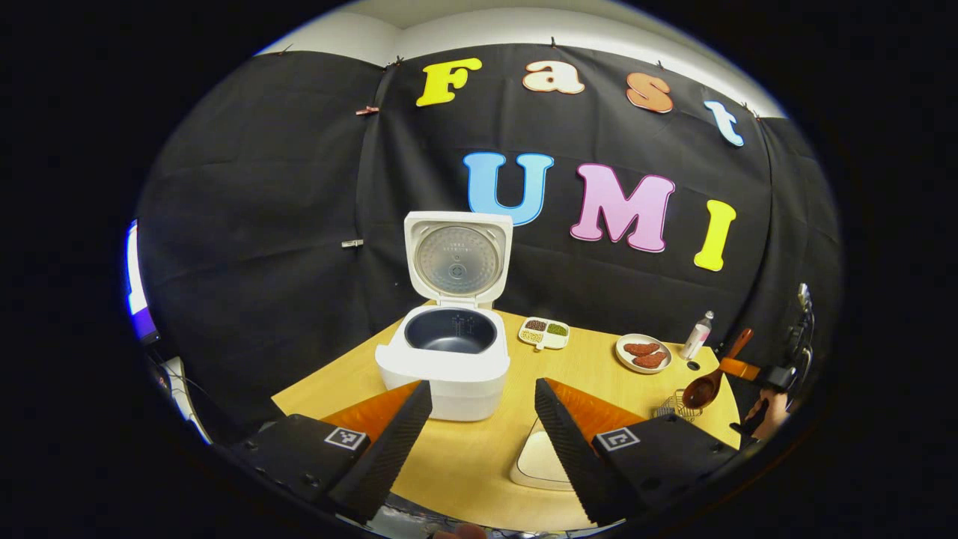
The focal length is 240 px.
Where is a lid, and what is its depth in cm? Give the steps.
Location: (457, 240)
Endpoints: (407, 258), (508, 258)
Size in the image = 508 - 407 = 101 px
Real size ≈ 23.2 cm
Depth = focal length · real size / size in the image = 240 · 23.2 / 101 = 55.1 cm
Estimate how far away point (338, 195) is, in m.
0.844
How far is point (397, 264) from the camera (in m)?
1.002
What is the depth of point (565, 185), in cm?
70.5
